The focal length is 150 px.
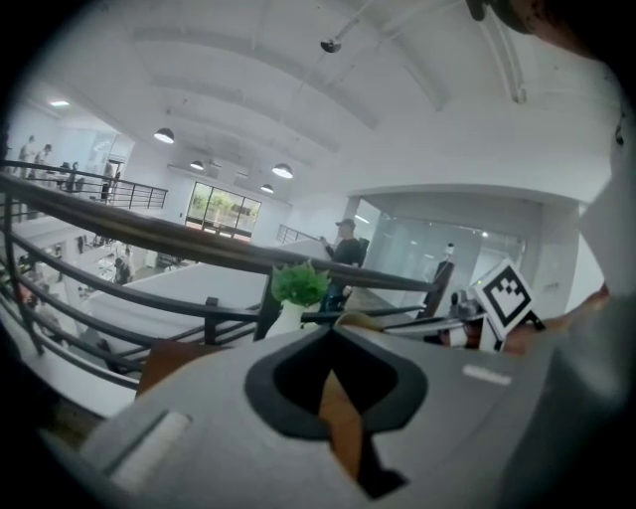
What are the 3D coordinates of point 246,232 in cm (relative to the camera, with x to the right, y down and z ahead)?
(-392.5, -90.2, 667.0)

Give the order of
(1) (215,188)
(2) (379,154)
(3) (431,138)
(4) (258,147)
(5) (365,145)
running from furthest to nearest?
(1) (215,188)
(4) (258,147)
(5) (365,145)
(2) (379,154)
(3) (431,138)

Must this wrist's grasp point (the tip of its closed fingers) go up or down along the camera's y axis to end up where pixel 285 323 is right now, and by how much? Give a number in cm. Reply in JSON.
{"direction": "down", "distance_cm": 13.0}

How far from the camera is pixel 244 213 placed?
21.141 ft

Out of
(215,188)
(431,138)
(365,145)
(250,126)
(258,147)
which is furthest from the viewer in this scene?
(215,188)

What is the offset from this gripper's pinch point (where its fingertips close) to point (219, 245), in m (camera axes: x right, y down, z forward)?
(-0.304, -0.069, 0.244)

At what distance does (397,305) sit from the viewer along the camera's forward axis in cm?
369.2

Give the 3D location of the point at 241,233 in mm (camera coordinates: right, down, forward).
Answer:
(-4153, -852, 6592)

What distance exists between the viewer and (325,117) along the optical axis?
2830mm

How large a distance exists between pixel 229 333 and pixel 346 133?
4839 millimetres

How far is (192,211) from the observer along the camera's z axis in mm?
5459

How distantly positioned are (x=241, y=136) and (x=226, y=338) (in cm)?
543.5

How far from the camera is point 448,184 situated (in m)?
1.424

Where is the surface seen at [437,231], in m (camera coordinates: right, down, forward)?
(2.731, -0.493, 3.269)

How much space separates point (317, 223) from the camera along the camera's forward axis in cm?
448.1

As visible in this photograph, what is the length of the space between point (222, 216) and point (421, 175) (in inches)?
298.33

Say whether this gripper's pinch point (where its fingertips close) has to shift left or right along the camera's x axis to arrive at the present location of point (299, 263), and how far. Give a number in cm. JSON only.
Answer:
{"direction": "left", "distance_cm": 10.3}

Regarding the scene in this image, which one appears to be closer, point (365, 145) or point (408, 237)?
point (365, 145)

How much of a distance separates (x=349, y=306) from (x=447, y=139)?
127.76 inches

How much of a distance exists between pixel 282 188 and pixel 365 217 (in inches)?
170.16

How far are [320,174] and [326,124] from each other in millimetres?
1581

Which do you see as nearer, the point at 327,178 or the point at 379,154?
the point at 379,154

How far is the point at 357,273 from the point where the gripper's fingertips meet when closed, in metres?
0.547

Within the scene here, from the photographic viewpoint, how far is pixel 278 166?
128.77 inches

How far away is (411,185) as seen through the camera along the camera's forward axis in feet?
6.134

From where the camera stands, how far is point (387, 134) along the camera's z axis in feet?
7.792

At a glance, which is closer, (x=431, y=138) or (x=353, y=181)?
(x=431, y=138)
